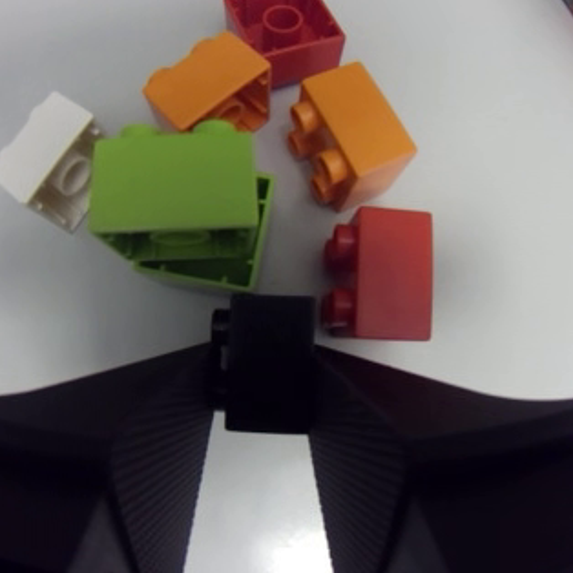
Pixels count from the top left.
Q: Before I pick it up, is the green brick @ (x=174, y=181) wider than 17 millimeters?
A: yes
